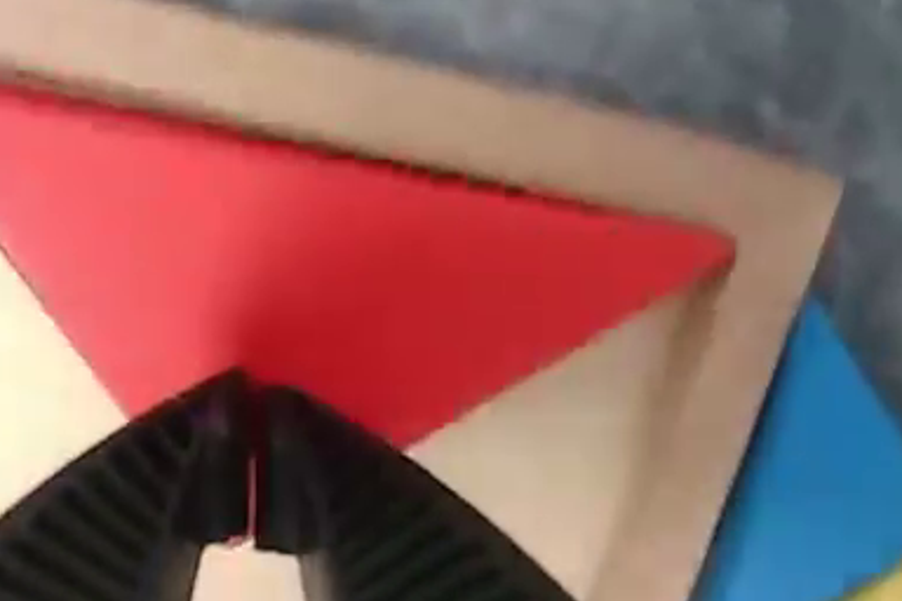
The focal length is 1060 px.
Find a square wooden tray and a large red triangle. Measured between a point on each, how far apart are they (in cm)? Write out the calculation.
Square wooden tray: at (273, 78), depth ≈ 11.0 cm
Large red triangle: at (297, 247), depth ≈ 11.3 cm
Gap in the image plane ≈ 1.8 cm
Depth gap = 11.3 − 11.0 = 0.3 cm
Distance = √(gap in the image plane² + depth gap²) = √(1.8² + 0.3²) = 1.8 cm
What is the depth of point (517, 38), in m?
0.116
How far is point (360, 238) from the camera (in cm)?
11.3
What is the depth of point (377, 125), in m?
0.111
